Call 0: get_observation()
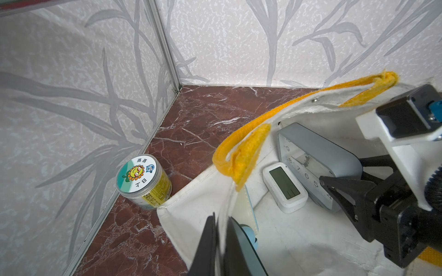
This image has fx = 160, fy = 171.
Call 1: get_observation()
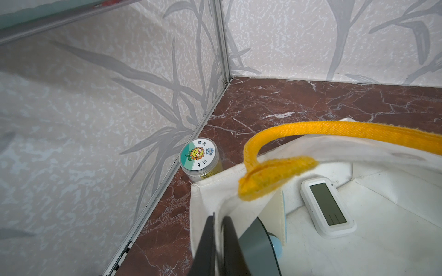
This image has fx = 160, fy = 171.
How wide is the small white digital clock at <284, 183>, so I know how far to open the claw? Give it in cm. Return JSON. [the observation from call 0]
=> {"value_cm": 5.8}
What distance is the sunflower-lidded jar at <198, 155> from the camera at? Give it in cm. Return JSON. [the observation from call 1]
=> {"value_cm": 31.7}
